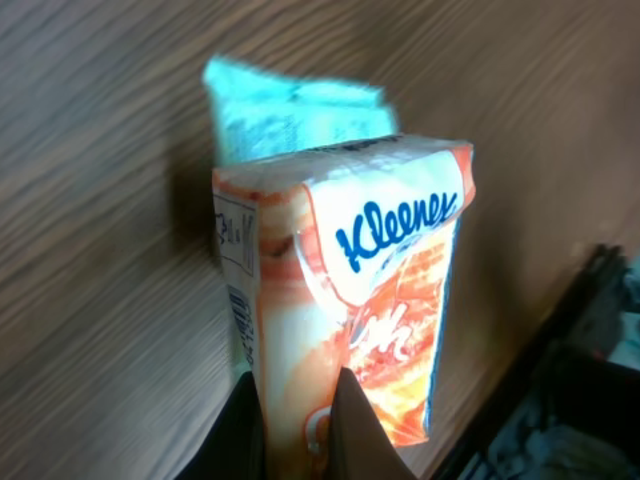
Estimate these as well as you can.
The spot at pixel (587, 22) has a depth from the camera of 42 cm.
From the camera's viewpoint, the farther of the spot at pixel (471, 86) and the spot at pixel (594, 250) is the spot at pixel (594, 250).
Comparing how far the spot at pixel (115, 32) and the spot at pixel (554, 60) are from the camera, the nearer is the spot at pixel (115, 32).
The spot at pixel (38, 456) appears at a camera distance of 21 cm.
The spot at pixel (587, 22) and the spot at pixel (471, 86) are 17 cm apart.
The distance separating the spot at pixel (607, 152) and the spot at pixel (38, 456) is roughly 54 cm.
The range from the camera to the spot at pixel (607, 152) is 46 cm.
